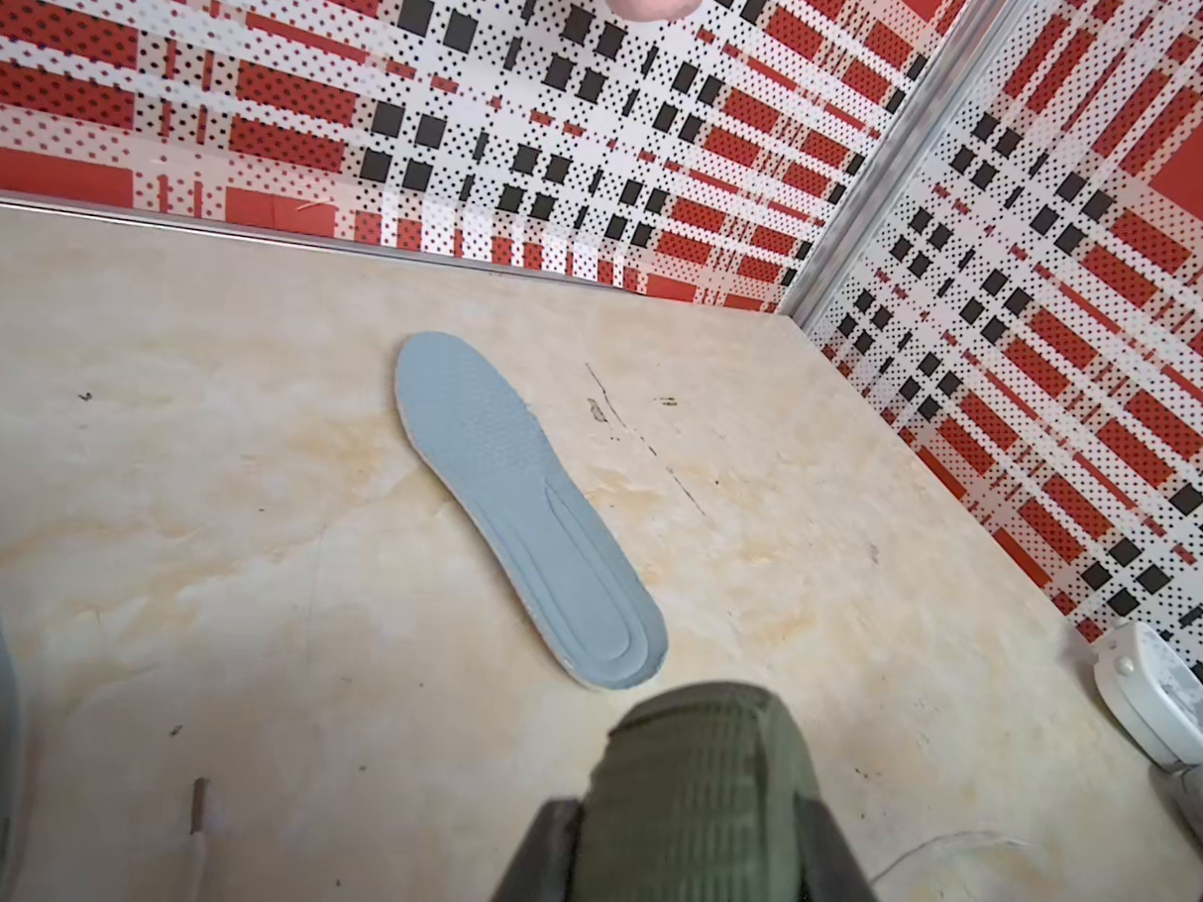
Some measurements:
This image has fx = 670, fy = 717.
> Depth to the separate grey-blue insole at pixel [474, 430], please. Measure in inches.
14.7 inches
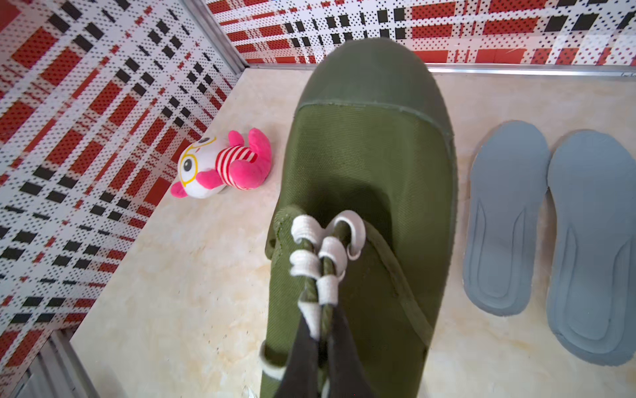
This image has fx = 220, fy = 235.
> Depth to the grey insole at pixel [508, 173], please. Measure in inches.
11.6 inches
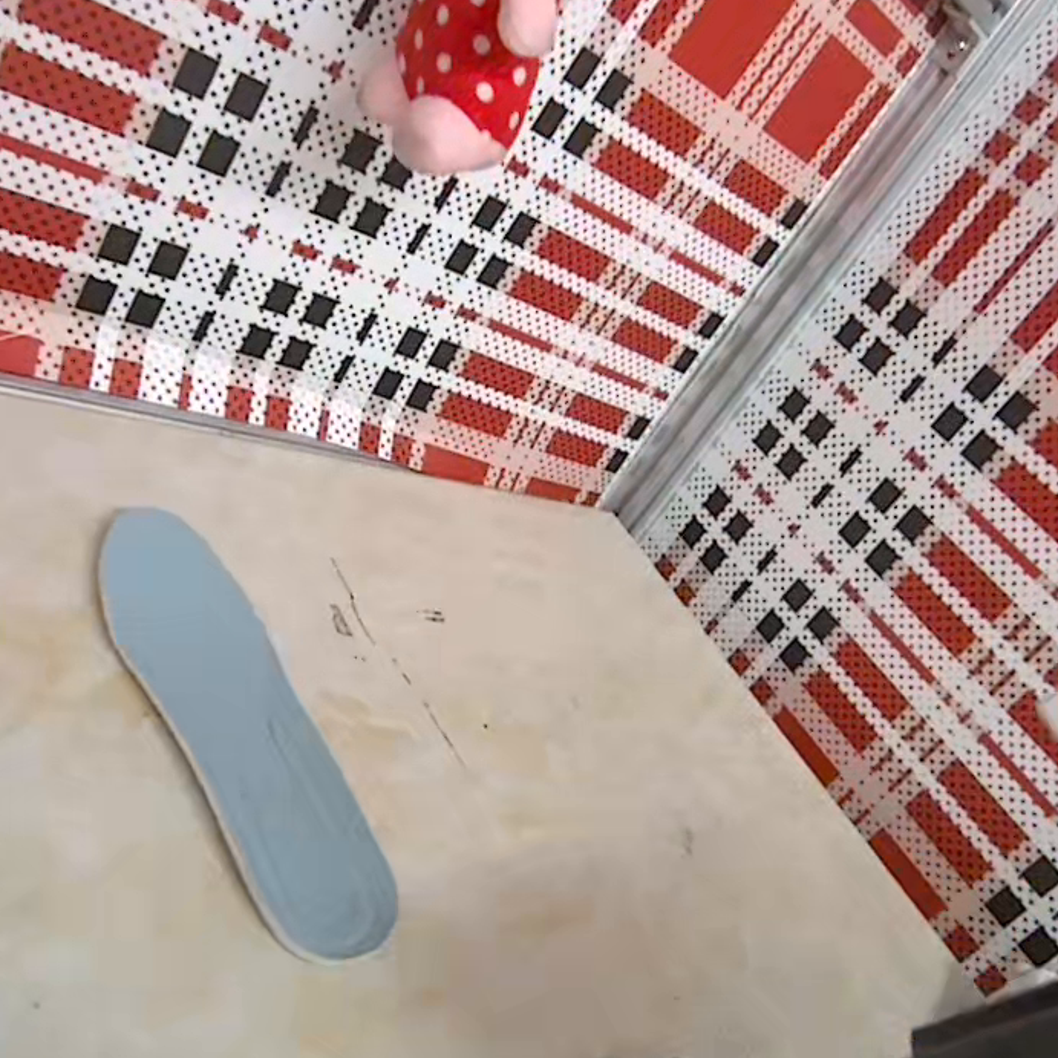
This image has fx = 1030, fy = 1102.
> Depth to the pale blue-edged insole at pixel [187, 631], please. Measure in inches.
18.6 inches
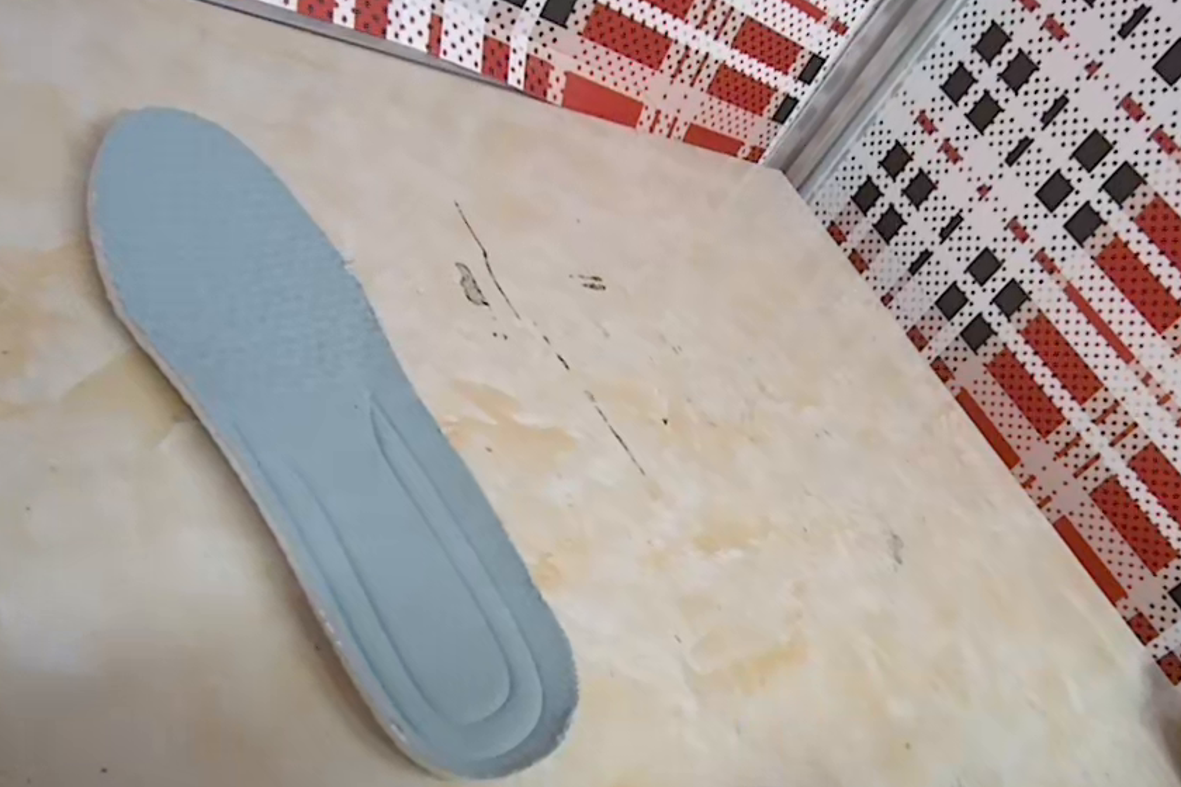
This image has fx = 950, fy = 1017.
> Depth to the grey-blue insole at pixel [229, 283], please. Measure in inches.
11.5 inches
